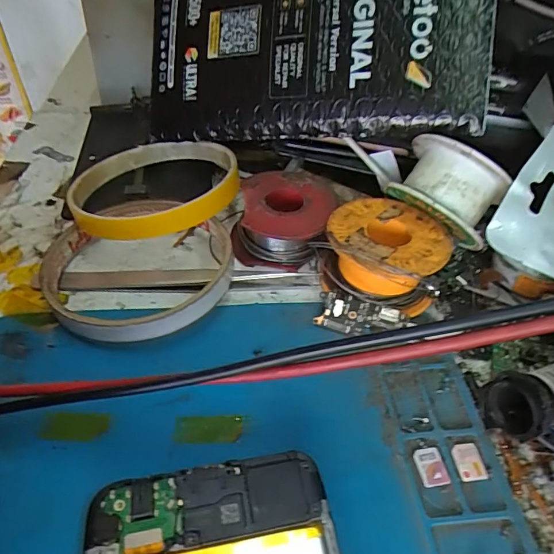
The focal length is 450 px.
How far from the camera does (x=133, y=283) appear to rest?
206 millimetres

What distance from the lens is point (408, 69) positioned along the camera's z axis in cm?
20.3

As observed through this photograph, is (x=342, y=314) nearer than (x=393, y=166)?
Yes

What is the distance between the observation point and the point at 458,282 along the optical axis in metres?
0.210

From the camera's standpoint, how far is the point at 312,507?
0.138 m

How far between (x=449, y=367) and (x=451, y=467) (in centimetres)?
4.2

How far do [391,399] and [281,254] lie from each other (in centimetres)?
8.3

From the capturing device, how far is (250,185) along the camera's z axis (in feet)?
0.748

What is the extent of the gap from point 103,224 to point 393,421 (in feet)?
0.470

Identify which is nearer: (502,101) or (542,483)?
(542,483)

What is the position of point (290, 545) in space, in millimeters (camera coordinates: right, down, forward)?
(4, 77, 130)

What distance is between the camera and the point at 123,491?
13.9cm

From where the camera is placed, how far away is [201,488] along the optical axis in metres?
0.140

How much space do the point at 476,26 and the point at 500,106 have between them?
0.047 meters

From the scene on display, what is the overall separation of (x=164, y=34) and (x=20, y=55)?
1.409 m

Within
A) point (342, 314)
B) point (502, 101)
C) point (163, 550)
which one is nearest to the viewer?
point (163, 550)

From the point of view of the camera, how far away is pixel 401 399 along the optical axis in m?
0.174

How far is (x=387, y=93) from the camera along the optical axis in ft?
0.681

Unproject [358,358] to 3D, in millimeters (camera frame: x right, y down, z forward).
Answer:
(20, 20, 112)

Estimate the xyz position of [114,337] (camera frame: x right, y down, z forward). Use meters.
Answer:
(-0.063, 0.023, 0.174)

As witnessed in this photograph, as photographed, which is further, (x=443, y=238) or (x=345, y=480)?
(x=443, y=238)

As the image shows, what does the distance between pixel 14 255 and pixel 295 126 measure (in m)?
0.151

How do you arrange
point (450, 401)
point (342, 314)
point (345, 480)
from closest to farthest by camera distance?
point (345, 480), point (450, 401), point (342, 314)
